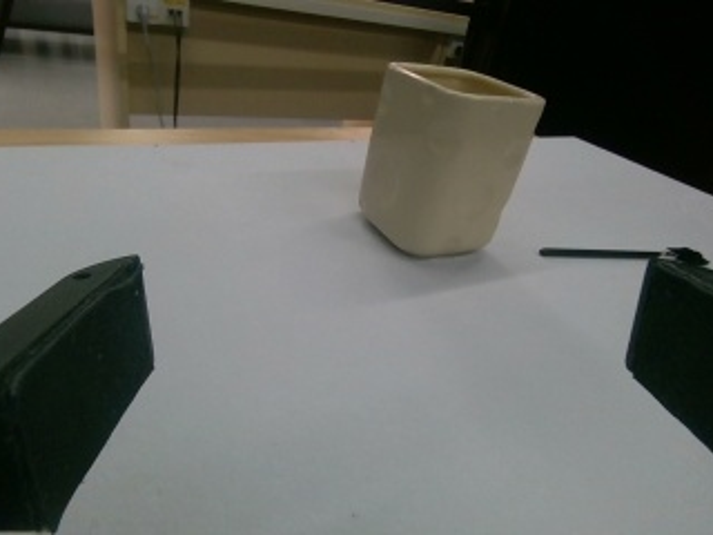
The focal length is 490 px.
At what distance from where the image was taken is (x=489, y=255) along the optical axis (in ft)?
1.167

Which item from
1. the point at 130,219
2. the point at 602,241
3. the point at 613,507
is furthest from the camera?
the point at 602,241

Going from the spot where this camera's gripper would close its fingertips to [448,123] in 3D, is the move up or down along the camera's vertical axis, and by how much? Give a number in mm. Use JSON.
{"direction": "up", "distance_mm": 82}

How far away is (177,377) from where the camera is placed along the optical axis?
0.203 meters

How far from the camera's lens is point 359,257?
31.7 cm

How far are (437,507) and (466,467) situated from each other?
0.024m

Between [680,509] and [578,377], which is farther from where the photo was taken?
[578,377]

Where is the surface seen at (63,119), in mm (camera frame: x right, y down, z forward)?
(-1385, -700, 2219)

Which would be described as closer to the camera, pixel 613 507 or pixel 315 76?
pixel 613 507

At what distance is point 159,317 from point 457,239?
192mm

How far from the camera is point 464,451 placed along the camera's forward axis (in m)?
0.202

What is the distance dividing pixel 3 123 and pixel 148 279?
2.394m

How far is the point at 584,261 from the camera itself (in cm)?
37.7

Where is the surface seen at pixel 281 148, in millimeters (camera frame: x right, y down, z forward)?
(-72, -114, 460)

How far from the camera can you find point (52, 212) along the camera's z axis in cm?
28.9

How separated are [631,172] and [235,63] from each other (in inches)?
51.71

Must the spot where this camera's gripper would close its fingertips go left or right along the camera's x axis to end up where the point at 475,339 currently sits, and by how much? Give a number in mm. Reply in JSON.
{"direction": "right", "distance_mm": 59}

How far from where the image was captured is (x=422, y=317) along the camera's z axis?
10.80 inches

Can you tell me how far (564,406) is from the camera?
0.236 m

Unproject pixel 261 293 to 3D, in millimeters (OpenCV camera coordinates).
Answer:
(-52, 14, 265)

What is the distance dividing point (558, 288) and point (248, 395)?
22.8 cm

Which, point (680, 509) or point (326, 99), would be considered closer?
point (680, 509)

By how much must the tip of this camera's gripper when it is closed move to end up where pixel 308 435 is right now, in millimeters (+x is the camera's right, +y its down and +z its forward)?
(-25, 65, 81)

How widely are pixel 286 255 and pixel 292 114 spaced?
1.558 metres

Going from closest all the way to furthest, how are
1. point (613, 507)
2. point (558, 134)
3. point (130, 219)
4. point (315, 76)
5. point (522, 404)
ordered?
point (613, 507) < point (522, 404) < point (130, 219) < point (558, 134) < point (315, 76)

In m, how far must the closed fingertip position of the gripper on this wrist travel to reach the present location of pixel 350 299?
0.165

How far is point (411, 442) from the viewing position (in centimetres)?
20.0
